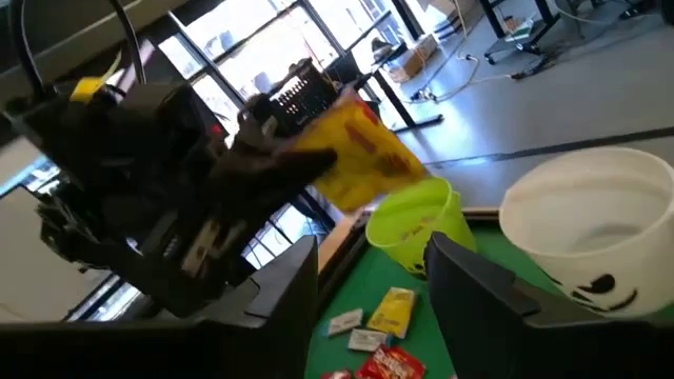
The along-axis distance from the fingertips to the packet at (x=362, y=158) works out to 0.12 m.
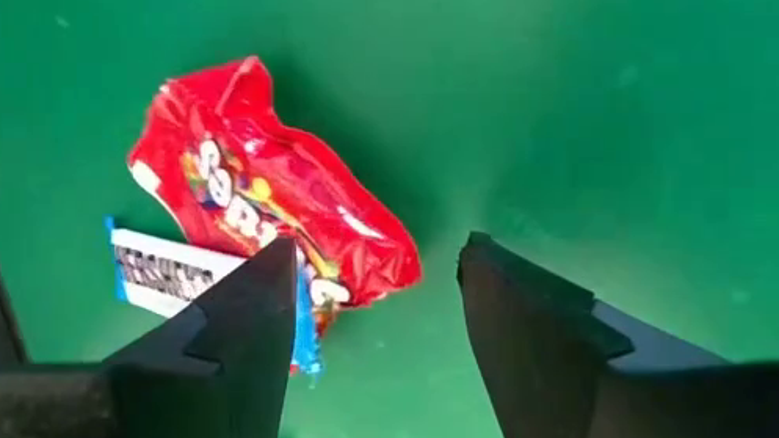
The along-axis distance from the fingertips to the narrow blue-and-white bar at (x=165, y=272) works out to 0.05 m.
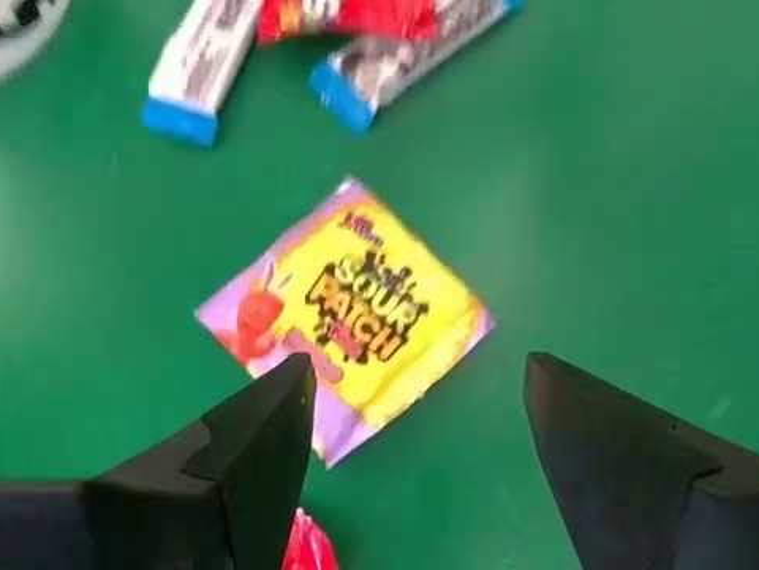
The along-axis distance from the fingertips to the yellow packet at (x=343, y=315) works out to 0.07 m.
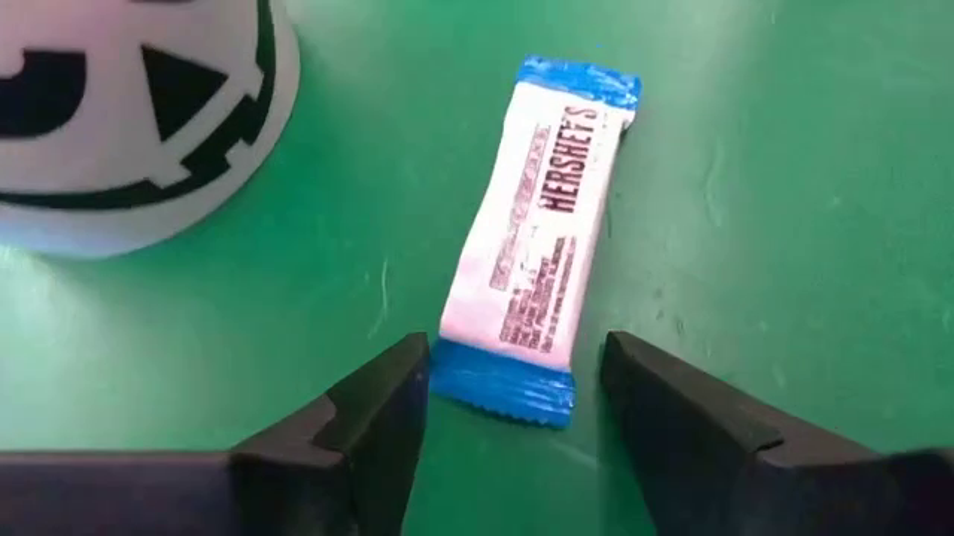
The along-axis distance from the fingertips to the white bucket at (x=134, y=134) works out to 0.01 m.
